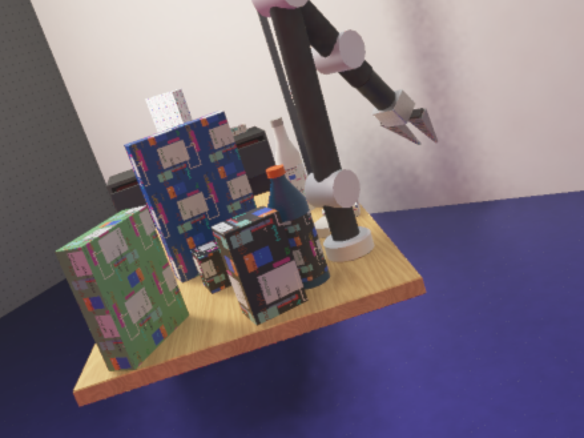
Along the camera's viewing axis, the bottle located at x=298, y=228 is 1.0 metres out.
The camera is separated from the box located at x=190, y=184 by 1.2 metres.
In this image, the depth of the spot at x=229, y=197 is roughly 1.3 metres.
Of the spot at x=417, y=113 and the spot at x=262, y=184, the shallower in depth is the spot at x=417, y=113.
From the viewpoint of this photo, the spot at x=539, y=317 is 2.1 metres away.
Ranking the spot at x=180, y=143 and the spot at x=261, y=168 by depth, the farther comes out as the spot at x=261, y=168.
